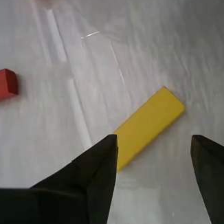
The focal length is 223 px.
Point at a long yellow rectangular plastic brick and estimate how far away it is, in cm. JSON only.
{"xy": [147, 126], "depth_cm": 17.5}
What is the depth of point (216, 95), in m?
0.183
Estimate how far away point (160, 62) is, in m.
0.197
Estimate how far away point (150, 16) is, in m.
0.206
